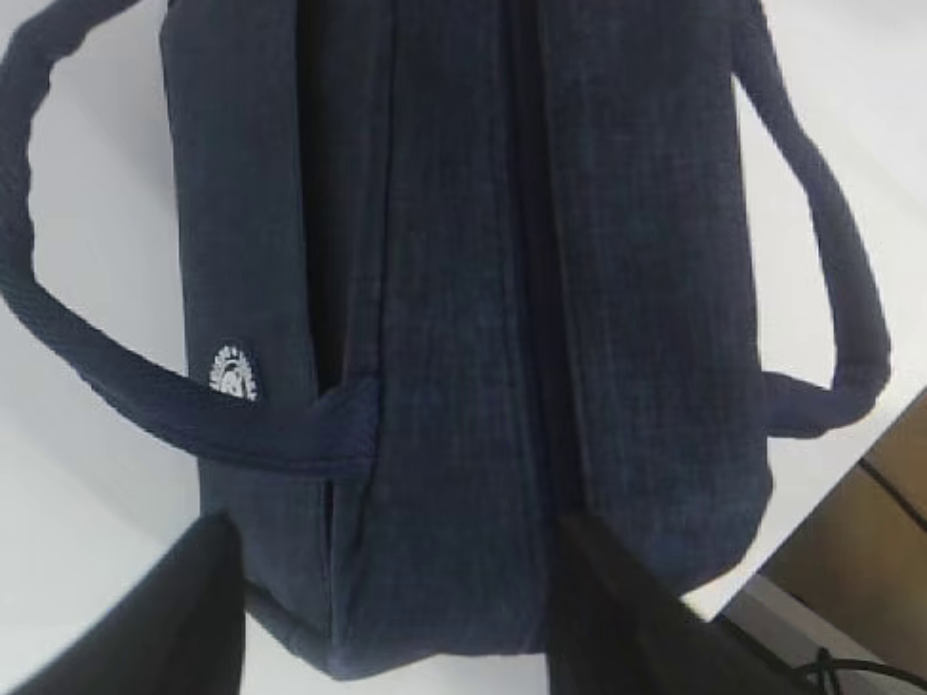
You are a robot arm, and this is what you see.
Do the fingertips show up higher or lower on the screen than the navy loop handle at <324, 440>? lower
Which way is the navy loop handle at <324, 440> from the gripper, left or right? left
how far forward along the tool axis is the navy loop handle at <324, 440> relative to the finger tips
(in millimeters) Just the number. 75
